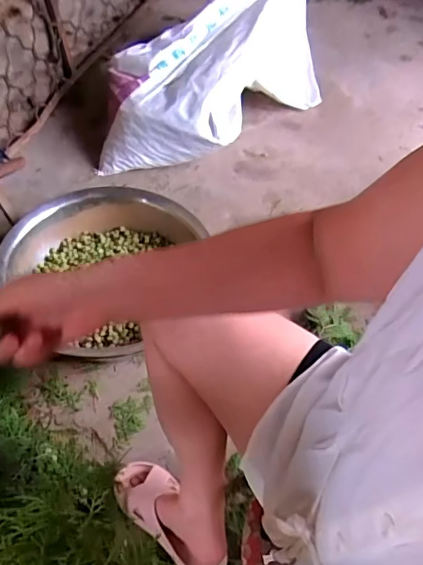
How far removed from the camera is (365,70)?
1.826 metres

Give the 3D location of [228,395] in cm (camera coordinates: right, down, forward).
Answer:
(2.1, 14.4, 60.5)

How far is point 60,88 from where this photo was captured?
1.531 meters

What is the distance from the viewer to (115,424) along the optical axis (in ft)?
2.996

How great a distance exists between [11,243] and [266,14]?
3.251 ft

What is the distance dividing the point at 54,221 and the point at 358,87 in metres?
1.223

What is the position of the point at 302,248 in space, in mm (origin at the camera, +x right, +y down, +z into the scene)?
(79, -30, 416)

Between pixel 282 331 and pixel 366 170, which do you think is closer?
pixel 282 331

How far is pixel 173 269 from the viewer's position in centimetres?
41.0

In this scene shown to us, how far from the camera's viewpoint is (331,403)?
0.499 m

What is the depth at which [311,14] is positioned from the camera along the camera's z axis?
2.144 m

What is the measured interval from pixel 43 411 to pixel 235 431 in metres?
0.468

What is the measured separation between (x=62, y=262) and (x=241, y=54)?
746mm

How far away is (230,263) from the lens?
415mm

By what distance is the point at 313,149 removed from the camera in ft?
4.931

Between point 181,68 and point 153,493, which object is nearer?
point 153,493

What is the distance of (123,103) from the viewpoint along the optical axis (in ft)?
4.256

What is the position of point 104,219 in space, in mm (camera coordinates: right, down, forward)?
(-255, -149, 1117)

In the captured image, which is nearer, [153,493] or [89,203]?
[153,493]

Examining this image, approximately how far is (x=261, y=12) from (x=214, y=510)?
1.324 m

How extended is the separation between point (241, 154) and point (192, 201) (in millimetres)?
259

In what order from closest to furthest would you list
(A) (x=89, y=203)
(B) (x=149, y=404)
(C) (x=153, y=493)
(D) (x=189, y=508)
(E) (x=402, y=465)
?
(E) (x=402, y=465) < (D) (x=189, y=508) < (C) (x=153, y=493) < (B) (x=149, y=404) < (A) (x=89, y=203)

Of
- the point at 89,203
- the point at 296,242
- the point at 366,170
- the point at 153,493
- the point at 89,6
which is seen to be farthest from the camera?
the point at 89,6
